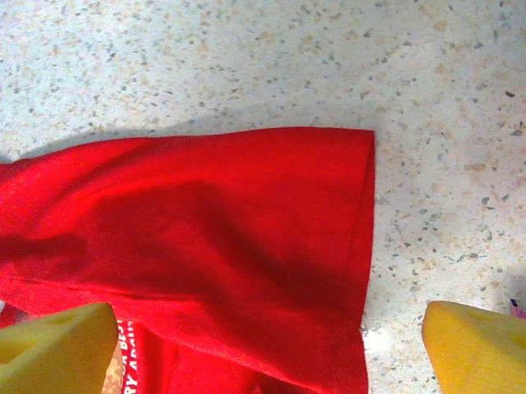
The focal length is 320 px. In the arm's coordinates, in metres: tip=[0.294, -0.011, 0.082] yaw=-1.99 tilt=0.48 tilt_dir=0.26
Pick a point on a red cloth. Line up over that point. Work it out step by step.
Red cloth: at (227, 242)
Going straight down, the gripper lands at: (310, 260)
Error right in the image ~ -0.039 m
Error up in the image ~ 0.009 m
Image right, in the arm's axes = (cos(yaw), sin(yaw)) = (cos(-1.99), sin(-1.99)) = (-0.407, -0.913)
Image up, in the arm's axes = (-sin(yaw), cos(yaw)) = (0.913, -0.407)
Move = error right * image right + error up * image up = -0.039 * (-0.407, -0.913) + 0.009 * (0.913, -0.407) = (0.024, 0.032) m
Target = tip + move = (0.294, -0.011) + (0.024, 0.032) = (0.318, 0.021) m
Length of the move = sqrt(0.024**2 + 0.032**2) = 0.040 m
Lined up already (within 0.02 m)? 0.040 >= 0.02, so no
